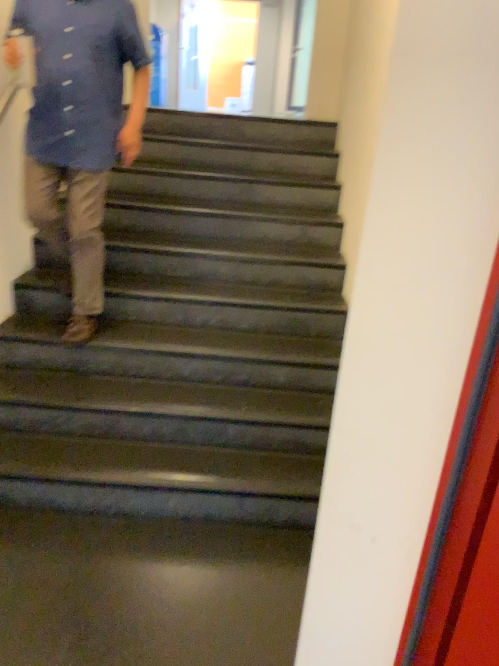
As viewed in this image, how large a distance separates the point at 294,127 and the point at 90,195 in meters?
1.86

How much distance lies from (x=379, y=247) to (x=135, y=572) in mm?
1566

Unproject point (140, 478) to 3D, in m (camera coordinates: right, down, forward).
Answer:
(-0.42, 0.60, 2.16)

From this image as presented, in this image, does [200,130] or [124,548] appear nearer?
[124,548]

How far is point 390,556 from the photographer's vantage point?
871 mm

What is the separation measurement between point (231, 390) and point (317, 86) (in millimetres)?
2742

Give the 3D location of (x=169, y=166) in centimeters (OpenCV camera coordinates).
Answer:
(-49, -98, 339)

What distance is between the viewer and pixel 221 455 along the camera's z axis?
2324 mm

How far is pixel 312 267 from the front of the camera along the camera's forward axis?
9.49 feet

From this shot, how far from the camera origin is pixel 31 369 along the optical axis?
2.53 meters

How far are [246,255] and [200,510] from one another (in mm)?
1380

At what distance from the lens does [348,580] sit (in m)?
1.01

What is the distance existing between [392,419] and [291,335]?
182cm

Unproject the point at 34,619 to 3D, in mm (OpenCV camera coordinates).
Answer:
(-668, 912, 1710)

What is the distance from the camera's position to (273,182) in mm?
3338

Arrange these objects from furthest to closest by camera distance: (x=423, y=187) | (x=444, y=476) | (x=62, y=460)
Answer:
(x=62, y=460), (x=423, y=187), (x=444, y=476)

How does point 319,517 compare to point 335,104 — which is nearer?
point 319,517

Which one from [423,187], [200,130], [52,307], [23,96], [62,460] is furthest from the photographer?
[200,130]

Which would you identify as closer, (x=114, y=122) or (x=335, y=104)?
(x=114, y=122)

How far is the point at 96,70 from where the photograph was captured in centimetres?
218

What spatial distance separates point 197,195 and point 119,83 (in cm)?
97

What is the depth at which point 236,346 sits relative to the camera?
261 cm

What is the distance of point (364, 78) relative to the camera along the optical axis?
2.80 meters
